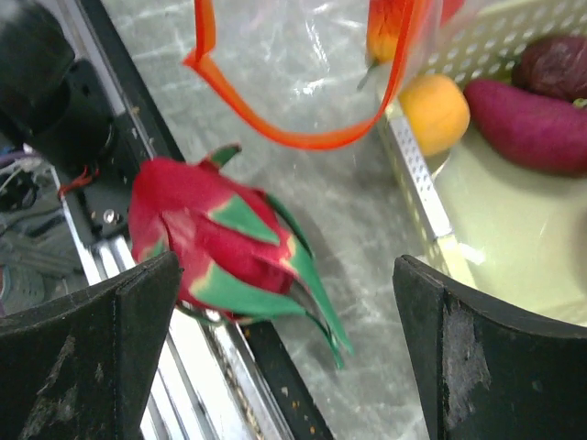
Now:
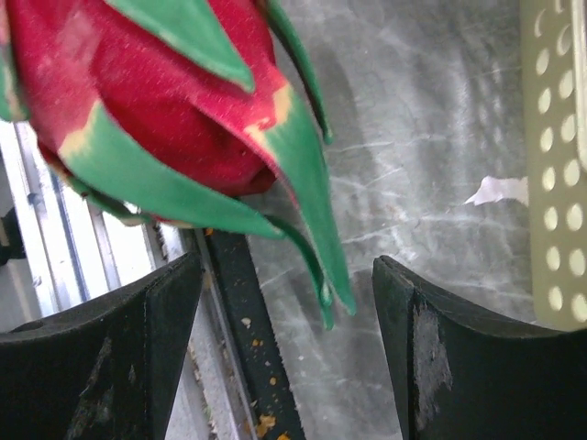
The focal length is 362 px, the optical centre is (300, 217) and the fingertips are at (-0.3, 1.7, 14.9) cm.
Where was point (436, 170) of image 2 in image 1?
[376, 261]
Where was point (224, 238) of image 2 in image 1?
[258, 334]
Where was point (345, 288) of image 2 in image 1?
[345, 336]
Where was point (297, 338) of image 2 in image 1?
[323, 387]
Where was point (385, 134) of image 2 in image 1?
[343, 247]
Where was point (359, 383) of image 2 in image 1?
[370, 406]
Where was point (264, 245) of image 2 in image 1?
[287, 329]
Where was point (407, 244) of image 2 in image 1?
[373, 307]
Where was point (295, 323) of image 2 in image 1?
[319, 376]
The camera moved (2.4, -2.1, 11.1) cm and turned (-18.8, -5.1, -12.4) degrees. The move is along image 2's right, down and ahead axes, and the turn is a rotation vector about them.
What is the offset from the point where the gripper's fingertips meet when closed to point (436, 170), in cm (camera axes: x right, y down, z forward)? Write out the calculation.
Same point in image 1: (376, 261)
Lens distortion: small, but the point shifts too little to triangulate reliably
Estimated depth ≈ 16.2 cm
Right of the camera = (x - centre x) · depth / focal length = (436 - 300) · 16.2 / 362 = 6.1 cm
Down from the camera = (y - centre y) · depth / focal length = (170 - 217) · 16.2 / 362 = -2.1 cm
Offset = (right, down, depth) - fingertips = (6.1, -2.1, 16.2) - (-0.3, 1.7, 14.9) = (6.4, -3.8, 1.3) cm
Between the fingers? no
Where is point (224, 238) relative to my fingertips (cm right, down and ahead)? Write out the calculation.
Same point in image 1: (258, 334)
Lens distortion: small
Corrected for the turn = (258, 334) rotated by (18.8, 5.1, 12.4) degrees = (281, 204)
Shift in x = 281 - 224 = 57 px
Pixels from centre = 281 - 300 = -19 px
Depth = (focal length · move right - pixels from centre · move ahead) / shift = (362 · 2.4 - (-19) · 11.1) / 57 = (868.8 - (-210.9)) / 57 = 1079.7 / 57 = 18.9 cm
Right of the camera = (x - centre x) · depth / focal length = (224 - 300) · 18.9 / 362 = -4.0 cm
Down from the camera = (y - centre y) · depth / focal length = (238 - 217) · 18.9 / 362 = 1.1 cm
Offset = (right, down, depth) - fingertips = (-4.0, 1.1, 18.9) - (-0.3, 1.7, 14.9) = (-3.7, -0.6, 4.0) cm
Between the fingers? no
